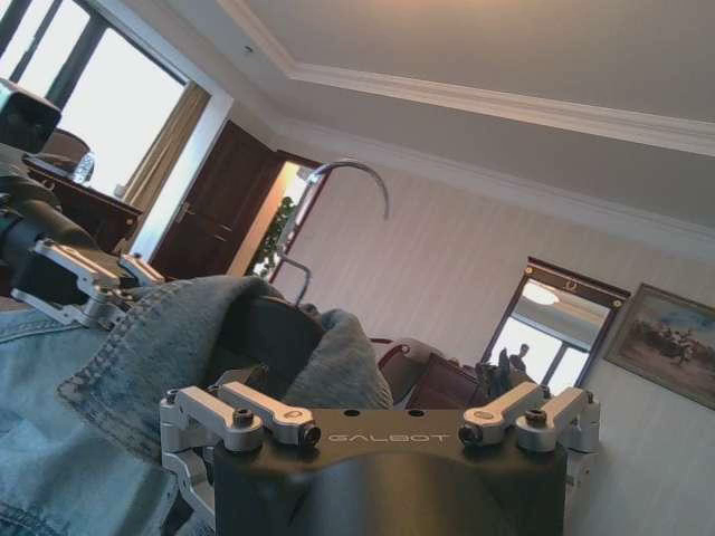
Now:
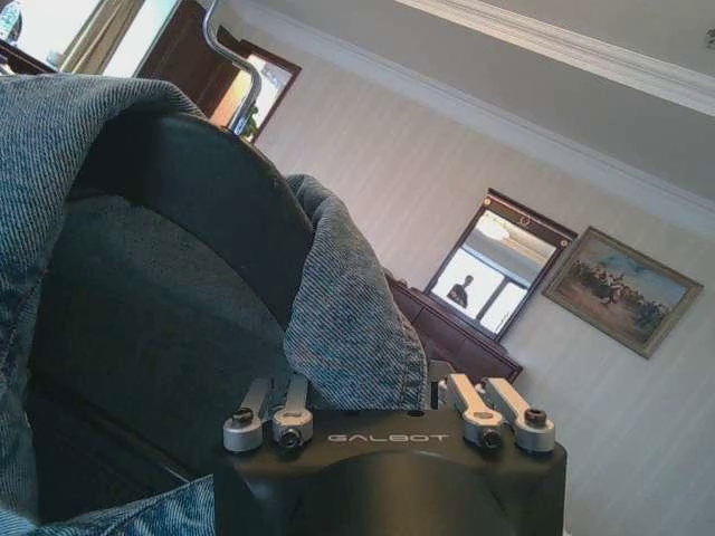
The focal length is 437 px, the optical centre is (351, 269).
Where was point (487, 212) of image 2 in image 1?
[531, 281]
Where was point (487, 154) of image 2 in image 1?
[522, 224]
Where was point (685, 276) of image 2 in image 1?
out of view
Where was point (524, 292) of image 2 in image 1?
[585, 357]
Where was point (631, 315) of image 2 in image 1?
[710, 374]
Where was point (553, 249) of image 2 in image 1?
[608, 310]
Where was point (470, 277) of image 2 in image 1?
[526, 346]
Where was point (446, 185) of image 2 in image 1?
[485, 259]
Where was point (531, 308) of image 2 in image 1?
[595, 375]
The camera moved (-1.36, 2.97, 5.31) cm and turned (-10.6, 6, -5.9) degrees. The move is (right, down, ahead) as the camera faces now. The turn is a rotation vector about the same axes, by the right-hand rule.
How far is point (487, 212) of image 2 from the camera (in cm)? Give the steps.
Same point in image 1: (531, 281)
Lens distortion: small
With the camera's turn undone = (531, 281) rotated by (10.6, -6, 5.9) degrees = (483, 216)
Disparity in x = 483 - 487 = -4 px, too small to triangulate
Depth by eye: about 345.1 cm
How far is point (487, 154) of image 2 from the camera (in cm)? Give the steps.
Same point in image 1: (522, 224)
Lens distortion: small
With the camera's turn undone = (522, 224) rotated by (10.6, -6, 5.9) degrees = (484, 159)
Disparity in y = 159 - 154 = 5 px, too small to triangulate
Depth by eye: about 353.3 cm
